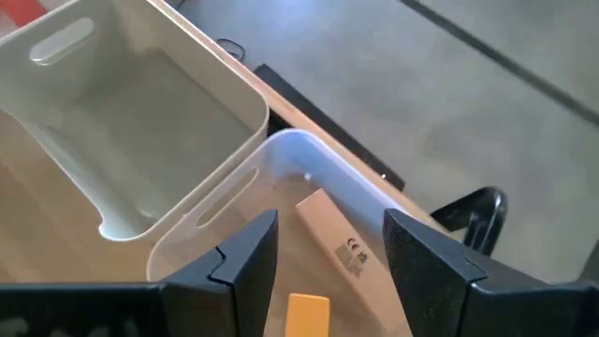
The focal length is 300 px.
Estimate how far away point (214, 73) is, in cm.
25.6
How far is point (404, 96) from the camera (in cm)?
135.3
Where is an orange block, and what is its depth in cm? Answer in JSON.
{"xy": [307, 314], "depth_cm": 21.4}
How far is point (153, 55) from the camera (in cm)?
31.4
